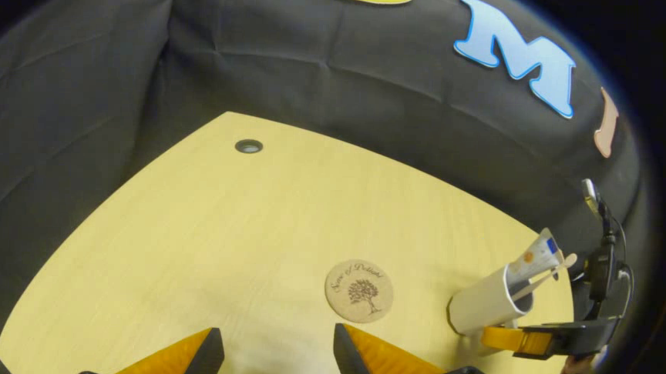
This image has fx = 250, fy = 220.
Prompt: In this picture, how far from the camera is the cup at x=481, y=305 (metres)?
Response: About 0.247m

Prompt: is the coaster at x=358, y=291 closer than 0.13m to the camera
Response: Nope

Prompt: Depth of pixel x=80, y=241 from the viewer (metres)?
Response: About 0.192m

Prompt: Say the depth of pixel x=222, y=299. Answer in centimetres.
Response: About 22.0cm

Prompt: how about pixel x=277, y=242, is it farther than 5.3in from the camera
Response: Yep

